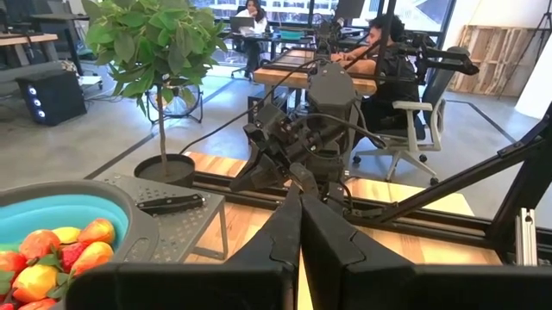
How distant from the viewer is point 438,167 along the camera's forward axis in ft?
8.037

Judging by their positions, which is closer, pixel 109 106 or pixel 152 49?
pixel 152 49

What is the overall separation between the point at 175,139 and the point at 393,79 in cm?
199.4

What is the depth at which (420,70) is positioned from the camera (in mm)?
1652

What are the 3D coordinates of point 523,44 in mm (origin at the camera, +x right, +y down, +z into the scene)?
(3345, -1543, 3760)

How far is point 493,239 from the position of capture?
0.536 meters

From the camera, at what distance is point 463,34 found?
3.960 metres

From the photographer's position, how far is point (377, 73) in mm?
1700

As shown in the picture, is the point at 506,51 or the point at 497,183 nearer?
the point at 497,183

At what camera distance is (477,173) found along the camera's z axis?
477 mm

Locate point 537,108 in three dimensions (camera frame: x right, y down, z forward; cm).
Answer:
(337.7, -63.5, 359.2)

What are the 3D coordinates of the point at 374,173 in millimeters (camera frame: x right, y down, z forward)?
(803, 131, 2313)

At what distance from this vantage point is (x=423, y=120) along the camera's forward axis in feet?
6.829

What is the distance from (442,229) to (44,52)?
13.095ft

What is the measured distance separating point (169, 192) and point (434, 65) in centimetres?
168.7

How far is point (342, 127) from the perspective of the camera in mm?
421

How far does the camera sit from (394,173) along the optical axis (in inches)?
92.28

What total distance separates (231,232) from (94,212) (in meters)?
0.283

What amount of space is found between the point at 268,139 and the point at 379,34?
167.3 centimetres

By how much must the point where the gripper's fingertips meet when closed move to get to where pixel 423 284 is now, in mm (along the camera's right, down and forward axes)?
(8, -3, -75)

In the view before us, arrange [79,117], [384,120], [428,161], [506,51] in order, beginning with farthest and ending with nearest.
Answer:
[506,51] > [79,117] > [428,161] > [384,120]

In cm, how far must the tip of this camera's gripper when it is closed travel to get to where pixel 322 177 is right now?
45.8

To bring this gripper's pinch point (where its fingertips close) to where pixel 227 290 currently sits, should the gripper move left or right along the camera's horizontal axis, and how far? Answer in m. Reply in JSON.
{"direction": "left", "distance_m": 0.016}

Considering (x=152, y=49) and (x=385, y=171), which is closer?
(x=152, y=49)

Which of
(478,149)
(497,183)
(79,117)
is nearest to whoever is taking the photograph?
(497,183)

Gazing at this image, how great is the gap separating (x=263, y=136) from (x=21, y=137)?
3249 mm

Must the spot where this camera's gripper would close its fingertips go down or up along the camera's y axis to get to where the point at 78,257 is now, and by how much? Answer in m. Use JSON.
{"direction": "down", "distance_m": 0.075}
